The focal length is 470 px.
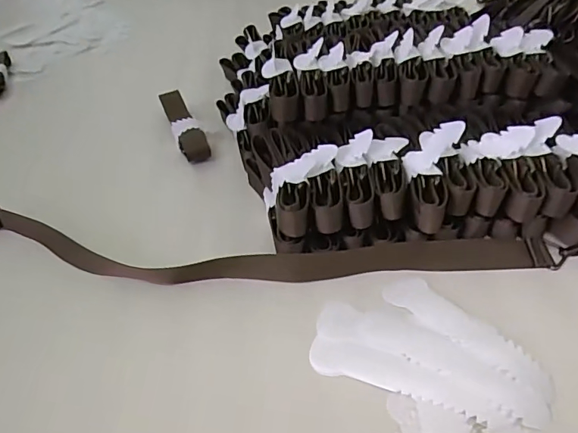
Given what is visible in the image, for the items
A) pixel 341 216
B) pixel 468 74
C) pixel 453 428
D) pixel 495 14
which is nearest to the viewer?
pixel 453 428

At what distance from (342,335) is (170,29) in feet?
3.171

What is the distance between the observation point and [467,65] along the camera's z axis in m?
0.656

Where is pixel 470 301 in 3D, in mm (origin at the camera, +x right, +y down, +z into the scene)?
(190, 89, 493)

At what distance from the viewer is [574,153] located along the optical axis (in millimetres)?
550

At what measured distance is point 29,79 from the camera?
952 mm

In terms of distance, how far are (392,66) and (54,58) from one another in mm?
786

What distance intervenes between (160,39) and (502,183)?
34.32 inches

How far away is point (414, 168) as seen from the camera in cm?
54.1

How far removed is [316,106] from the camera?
63.5cm

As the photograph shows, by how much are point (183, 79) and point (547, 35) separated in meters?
0.625

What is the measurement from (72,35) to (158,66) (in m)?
0.346

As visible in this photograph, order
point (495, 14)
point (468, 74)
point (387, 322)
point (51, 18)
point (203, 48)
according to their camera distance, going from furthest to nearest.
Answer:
point (51, 18) > point (203, 48) > point (495, 14) > point (468, 74) > point (387, 322)

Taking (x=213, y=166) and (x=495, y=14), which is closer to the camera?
(x=213, y=166)

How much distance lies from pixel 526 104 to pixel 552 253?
24.3 cm

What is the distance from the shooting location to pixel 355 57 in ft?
2.242

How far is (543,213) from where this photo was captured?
1.747 feet

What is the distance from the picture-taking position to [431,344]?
44.6 centimetres

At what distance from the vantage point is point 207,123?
765 mm

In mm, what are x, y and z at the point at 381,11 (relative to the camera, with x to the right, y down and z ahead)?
(167, -371, 846)

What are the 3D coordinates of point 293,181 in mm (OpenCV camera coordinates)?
(5, -40, 525)

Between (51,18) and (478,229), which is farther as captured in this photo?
(51,18)

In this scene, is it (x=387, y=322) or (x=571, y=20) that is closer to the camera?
(x=387, y=322)
